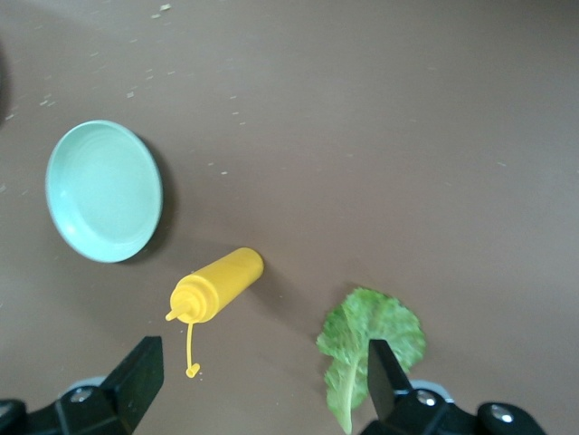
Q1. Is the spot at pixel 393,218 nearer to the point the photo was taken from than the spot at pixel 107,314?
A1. Yes

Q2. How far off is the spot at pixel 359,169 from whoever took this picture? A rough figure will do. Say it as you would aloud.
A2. Four hundred nine millimetres

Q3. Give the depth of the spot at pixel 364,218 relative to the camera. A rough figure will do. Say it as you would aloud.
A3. Four hundred fifteen millimetres

